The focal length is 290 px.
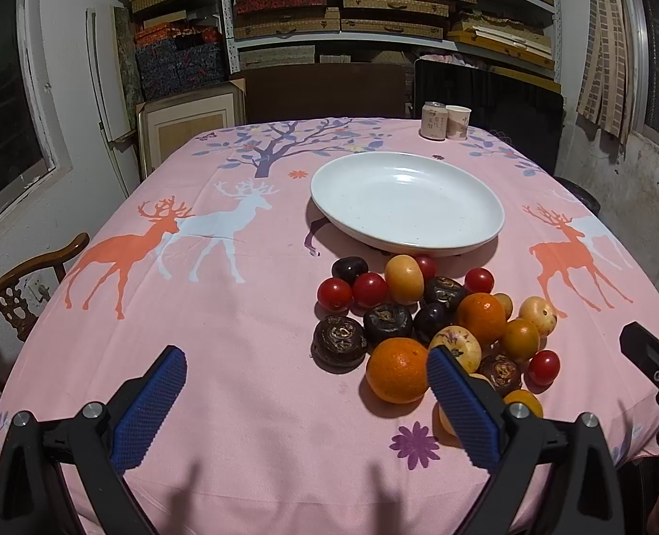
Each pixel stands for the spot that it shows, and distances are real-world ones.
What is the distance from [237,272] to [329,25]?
144.7 centimetres

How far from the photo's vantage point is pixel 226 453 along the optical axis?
155mm

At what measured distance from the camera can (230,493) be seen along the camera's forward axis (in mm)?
133

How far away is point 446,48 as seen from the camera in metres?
1.155

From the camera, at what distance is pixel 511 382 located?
0.174 metres

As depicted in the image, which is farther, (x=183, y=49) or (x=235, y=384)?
(x=183, y=49)

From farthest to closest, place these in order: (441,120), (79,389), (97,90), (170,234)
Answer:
(97,90), (441,120), (170,234), (79,389)

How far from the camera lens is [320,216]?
1.239ft

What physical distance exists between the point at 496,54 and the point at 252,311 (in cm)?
178.3

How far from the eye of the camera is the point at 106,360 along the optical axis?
0.197 meters

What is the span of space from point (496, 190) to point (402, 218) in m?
0.236

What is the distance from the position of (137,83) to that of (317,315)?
1876mm

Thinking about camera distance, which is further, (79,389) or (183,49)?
(183,49)

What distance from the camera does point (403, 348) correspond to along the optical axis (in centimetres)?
18.3

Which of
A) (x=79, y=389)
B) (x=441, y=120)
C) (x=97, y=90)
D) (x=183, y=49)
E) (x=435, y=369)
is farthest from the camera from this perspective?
(x=183, y=49)

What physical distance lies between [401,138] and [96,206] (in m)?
1.438

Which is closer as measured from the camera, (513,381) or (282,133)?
(513,381)

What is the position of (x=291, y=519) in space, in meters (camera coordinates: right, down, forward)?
(-0.018, 0.147, 0.123)

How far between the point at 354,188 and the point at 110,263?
35.0 centimetres

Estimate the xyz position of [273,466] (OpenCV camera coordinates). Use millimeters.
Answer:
(-33, 125, 151)

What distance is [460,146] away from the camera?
0.619 metres

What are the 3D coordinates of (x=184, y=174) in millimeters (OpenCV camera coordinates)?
(-275, -180, 493)

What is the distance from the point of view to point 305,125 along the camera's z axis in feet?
2.361
